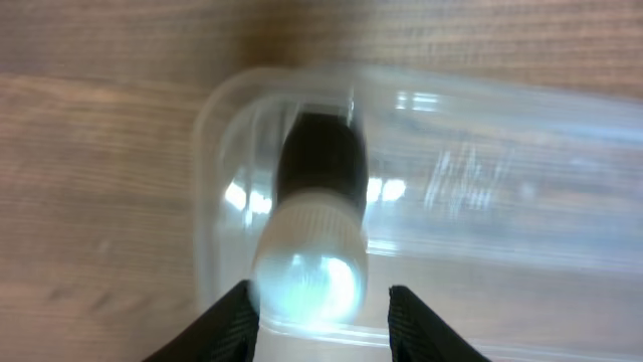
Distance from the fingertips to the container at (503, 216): 16.1 centimeters.
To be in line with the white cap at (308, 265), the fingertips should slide 0.2 centimeters left.
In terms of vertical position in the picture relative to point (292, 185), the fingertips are further down.
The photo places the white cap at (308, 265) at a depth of 7.6 centimeters.
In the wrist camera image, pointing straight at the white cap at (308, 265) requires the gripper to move up.
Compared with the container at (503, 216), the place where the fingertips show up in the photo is lower.
